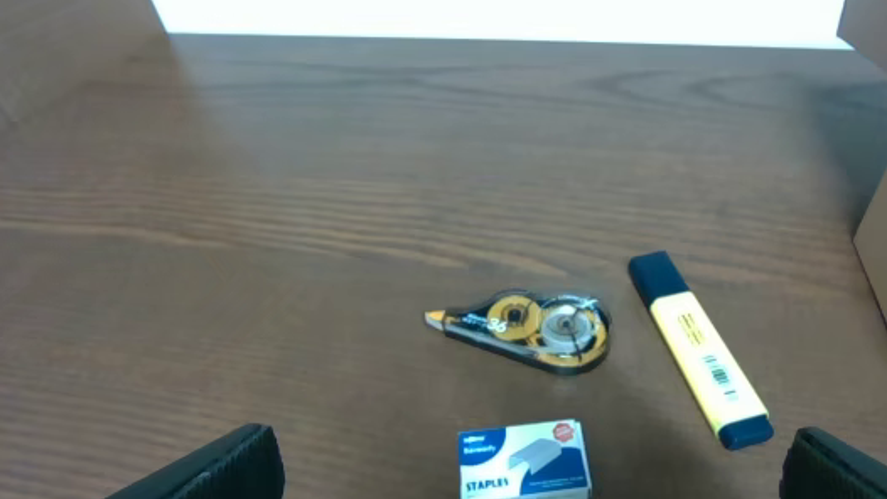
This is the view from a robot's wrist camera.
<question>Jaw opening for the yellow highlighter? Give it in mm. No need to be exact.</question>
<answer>25 millimeters</answer>
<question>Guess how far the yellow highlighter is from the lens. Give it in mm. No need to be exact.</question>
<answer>243 millimeters</answer>
